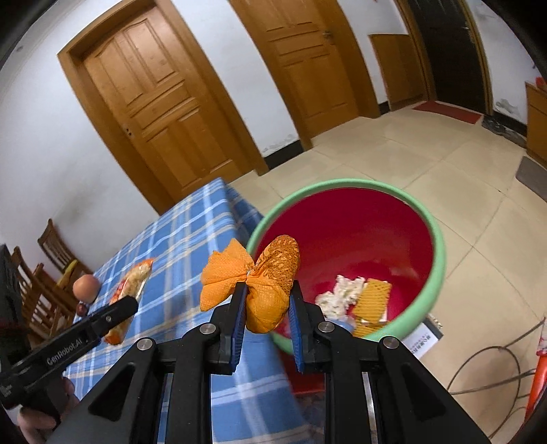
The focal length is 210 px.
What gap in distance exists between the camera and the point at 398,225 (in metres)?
0.258

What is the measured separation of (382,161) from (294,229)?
1210 mm

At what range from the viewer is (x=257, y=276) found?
0.367ft

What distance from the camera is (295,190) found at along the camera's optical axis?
4.472ft

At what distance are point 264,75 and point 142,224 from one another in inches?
61.74

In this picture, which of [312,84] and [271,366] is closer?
[271,366]

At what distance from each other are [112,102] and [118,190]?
77.8 cm

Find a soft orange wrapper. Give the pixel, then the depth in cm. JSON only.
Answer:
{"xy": [263, 283], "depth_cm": 10.7}

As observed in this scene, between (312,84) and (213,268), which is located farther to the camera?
(312,84)

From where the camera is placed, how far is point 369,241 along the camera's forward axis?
33.2cm

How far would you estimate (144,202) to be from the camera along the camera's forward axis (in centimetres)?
149.6

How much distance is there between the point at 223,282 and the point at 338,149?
1.673 meters

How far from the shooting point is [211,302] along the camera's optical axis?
0.373 ft

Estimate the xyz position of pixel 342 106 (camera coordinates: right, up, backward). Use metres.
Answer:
(0.746, 1.291, -1.765)

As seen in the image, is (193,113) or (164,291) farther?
(193,113)

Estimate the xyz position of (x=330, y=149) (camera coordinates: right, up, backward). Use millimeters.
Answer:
(500, 681, -1569)

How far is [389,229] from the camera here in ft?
0.919

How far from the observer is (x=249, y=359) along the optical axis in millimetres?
154
